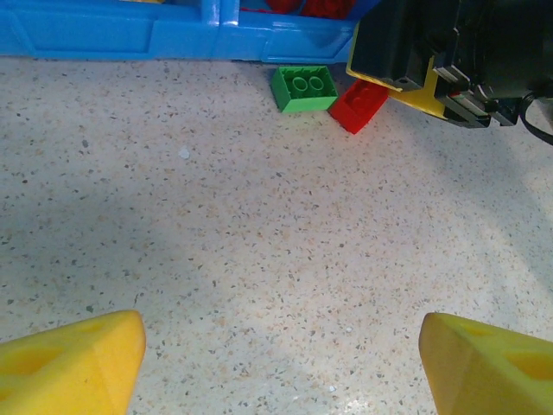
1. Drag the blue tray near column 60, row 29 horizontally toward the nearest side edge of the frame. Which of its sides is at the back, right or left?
Right
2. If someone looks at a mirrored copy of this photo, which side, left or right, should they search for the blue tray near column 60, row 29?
Right
